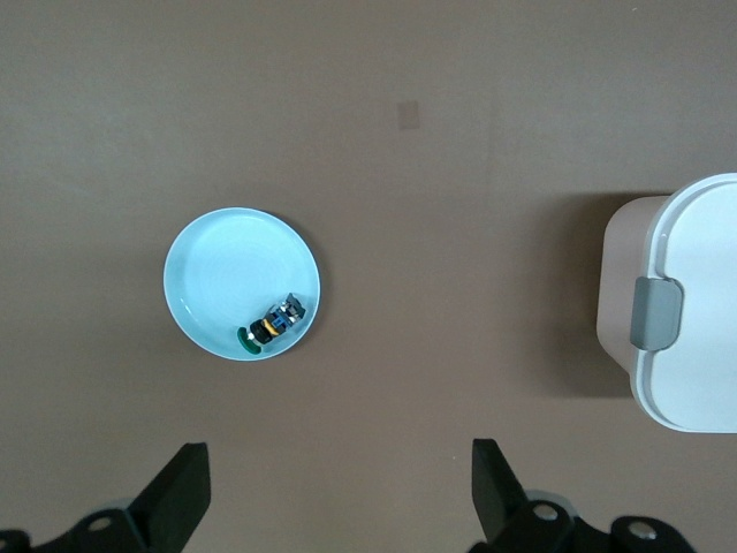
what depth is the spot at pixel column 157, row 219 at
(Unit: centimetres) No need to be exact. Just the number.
53

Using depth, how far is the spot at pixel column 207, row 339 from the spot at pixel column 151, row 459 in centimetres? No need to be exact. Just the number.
20

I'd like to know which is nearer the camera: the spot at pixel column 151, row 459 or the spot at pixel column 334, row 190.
spot at pixel column 334, row 190

